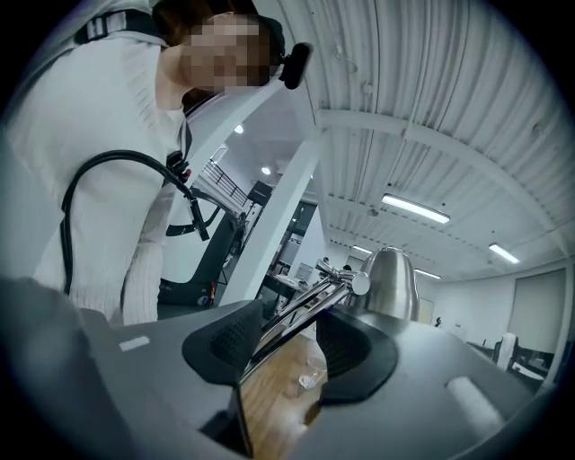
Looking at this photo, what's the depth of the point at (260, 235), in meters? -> 1.245
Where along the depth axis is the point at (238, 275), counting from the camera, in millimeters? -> 1156
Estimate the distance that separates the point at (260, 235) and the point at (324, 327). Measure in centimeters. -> 120.7
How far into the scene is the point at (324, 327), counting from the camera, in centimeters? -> 7.3
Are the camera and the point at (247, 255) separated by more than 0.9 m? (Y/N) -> Y
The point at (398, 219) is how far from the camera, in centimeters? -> 231.7
